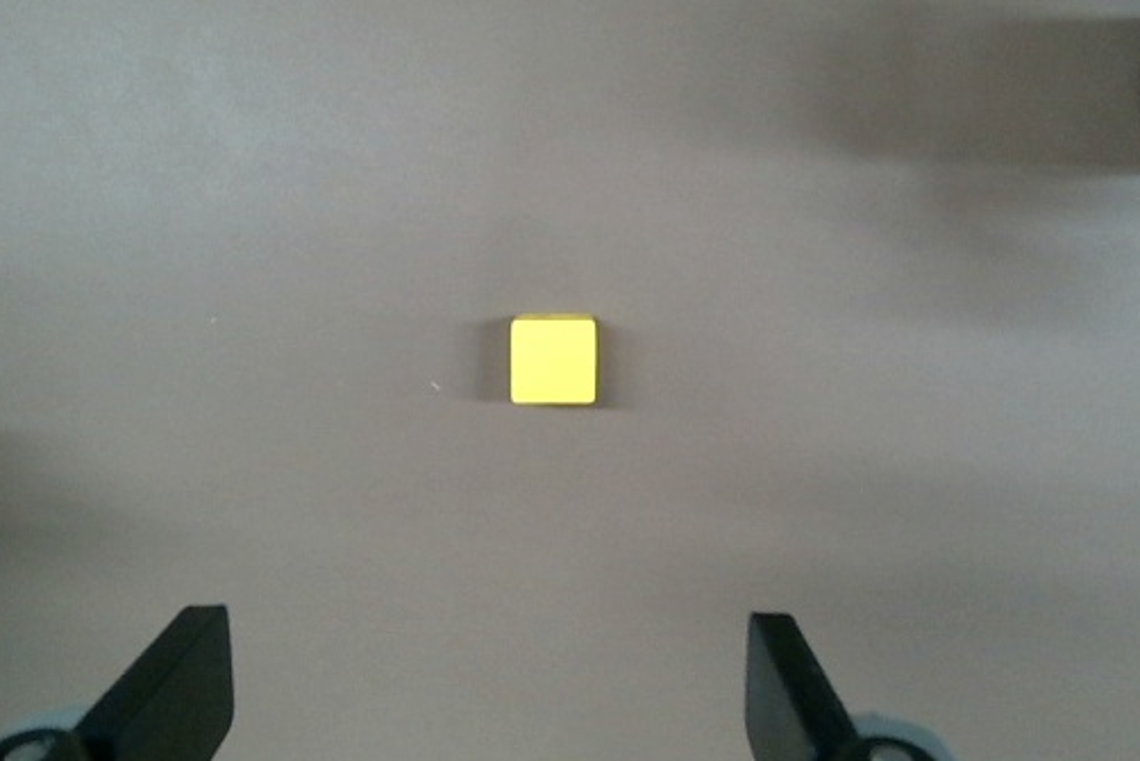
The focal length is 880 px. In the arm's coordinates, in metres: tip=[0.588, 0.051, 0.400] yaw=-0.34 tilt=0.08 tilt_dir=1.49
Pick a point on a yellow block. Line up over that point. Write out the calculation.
Yellow block: at (552, 346)
Where the gripper would land: (544, 393)
Offset right in the picture ≈ 0.006 m
Offset up in the picture ≈ 0.029 m
Picture right, in the arm's axes = (cos(yaw), sin(yaw)) = (cos(-0.34), sin(-0.34)) = (0.943, -0.333)
Picture up, in the arm's axes = (-sin(yaw), cos(yaw)) = (0.333, 0.943)
Move = offset right × picture right + offset up × picture up = 0.006 × (0.943, -0.333) + 0.029 × (0.333, 0.943) = (0.015, 0.025) m
Goal = tip + move = (0.588, 0.051) + (0.015, 0.025) = (0.603, 0.076) m
Distance to move = √(0.015² + 0.025²) = 0.029 m
Lined up to begin with (within 0.02 m)? 0.029 ≥ 0.02, so no
